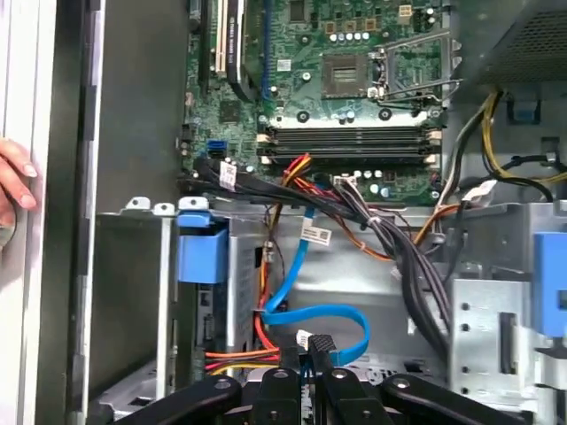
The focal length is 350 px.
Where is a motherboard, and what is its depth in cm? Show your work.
Position in the image: (335, 80)
Opposite edges: (187, 88), (442, 104)
Size in the image = √((442 − 187)² + (104 − 88)²) = 256 px
Actual size ≈ 24.2 cm
Depth = focal length × actual size / size in the image = 350 × 24.2 / 256 = 33.1 cm
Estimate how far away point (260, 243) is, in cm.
27.3
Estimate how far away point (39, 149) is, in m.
0.402
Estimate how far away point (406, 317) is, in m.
0.322
